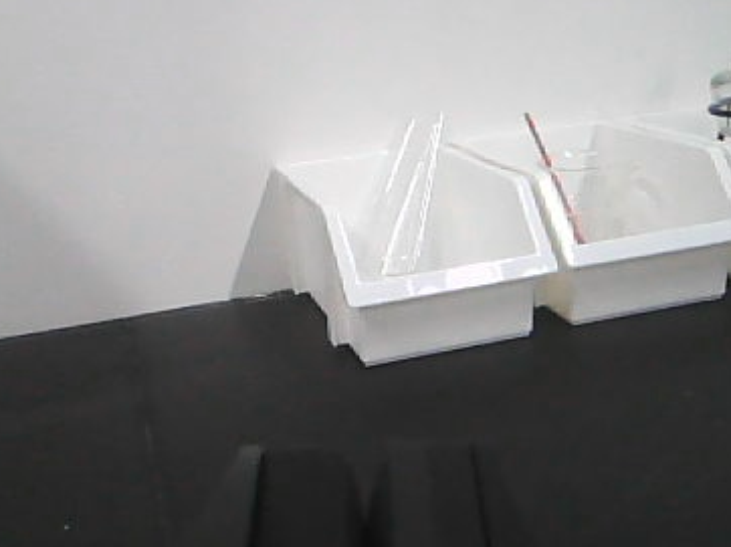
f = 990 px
Question: Out of the point at [291, 231] and the point at [188, 525], which is closer in? Answer in a sentence.
Answer: Between the point at [291, 231] and the point at [188, 525], the one more in the foreground is the point at [188, 525].

Question: Where along the depth axis is the point at [95, 301], counting from the camera? Answer in a sentence.
Answer: The point at [95, 301] lies at roughly 0.834 meters from the camera.

Question: Along the viewing direction, how far away is the point at [168, 255]? Answer in a sentence.
Answer: The depth of the point at [168, 255] is 0.841 meters.

